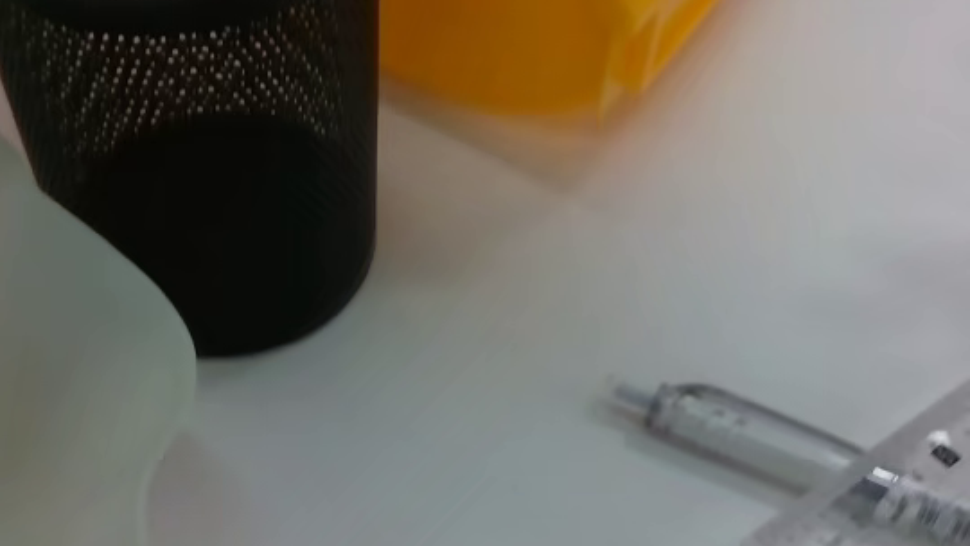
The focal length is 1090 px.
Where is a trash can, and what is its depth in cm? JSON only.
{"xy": [182, 33], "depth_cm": 18.7}
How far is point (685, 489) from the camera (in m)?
0.243
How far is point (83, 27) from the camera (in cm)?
18.9
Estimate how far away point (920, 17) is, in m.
0.344
